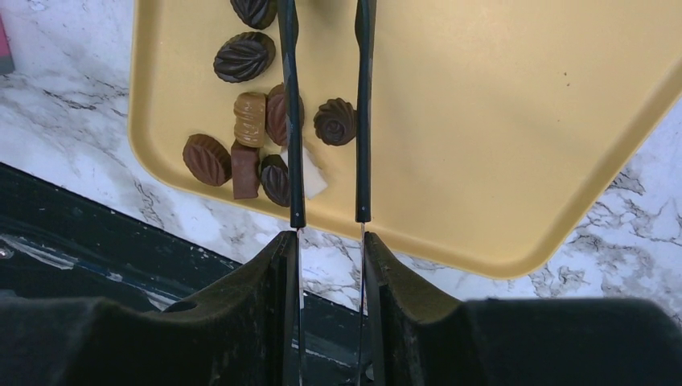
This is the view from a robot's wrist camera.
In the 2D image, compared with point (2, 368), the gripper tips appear higher.
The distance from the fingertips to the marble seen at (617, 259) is 26.8 cm.
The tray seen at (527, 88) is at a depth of 21.2 cm.
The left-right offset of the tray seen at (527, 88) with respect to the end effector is 11.8 cm right.
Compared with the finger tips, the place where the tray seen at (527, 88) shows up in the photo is higher.
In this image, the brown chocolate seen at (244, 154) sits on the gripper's left.
